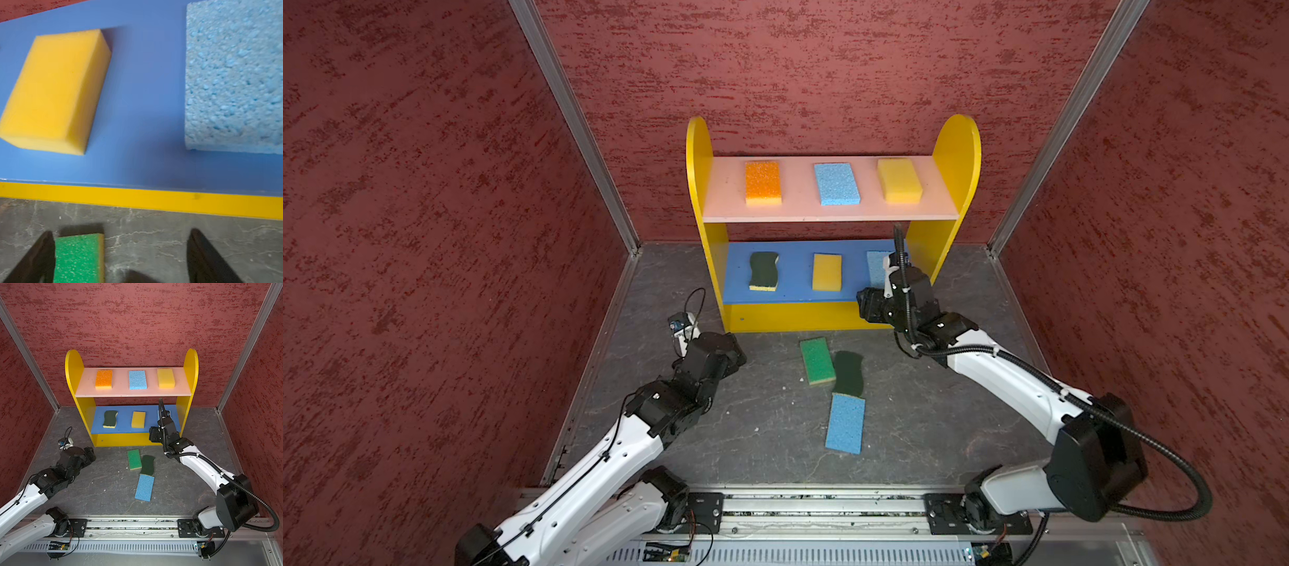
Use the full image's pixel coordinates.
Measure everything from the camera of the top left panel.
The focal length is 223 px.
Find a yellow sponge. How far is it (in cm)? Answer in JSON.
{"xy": [52, 89], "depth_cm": 17.8}
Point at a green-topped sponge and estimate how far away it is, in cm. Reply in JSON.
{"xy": [77, 267], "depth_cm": 26.1}
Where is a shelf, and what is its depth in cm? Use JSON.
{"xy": [147, 137], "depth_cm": 16.8}
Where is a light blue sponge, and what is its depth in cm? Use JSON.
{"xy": [247, 72], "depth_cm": 15.2}
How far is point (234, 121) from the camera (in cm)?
14.1
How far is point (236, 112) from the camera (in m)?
0.14
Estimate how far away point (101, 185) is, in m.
0.17
